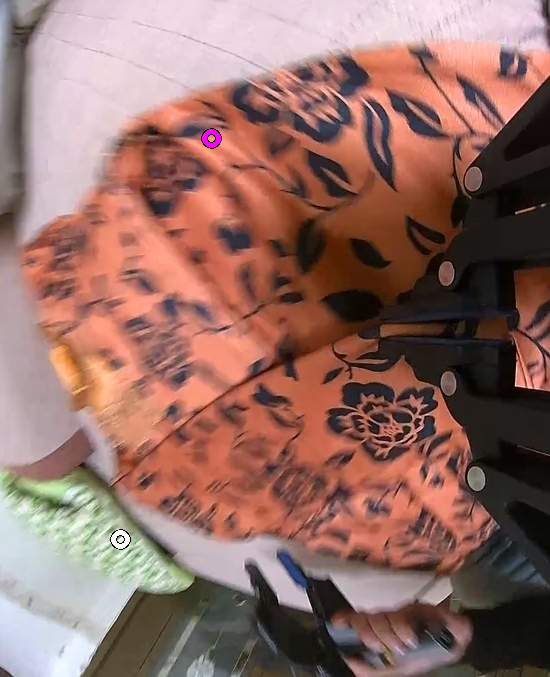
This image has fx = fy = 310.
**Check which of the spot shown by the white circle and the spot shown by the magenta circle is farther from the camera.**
The spot shown by the white circle.

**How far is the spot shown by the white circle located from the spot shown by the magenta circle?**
Around 0.70 m.

